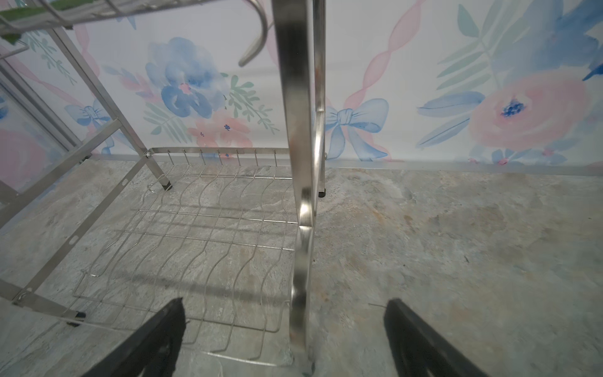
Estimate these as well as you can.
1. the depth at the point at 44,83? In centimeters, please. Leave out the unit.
45.6
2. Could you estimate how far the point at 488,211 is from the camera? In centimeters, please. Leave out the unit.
31.3
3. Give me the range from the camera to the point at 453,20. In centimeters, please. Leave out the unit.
27.4
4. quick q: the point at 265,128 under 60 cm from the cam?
Yes.
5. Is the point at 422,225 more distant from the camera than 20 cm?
Yes.
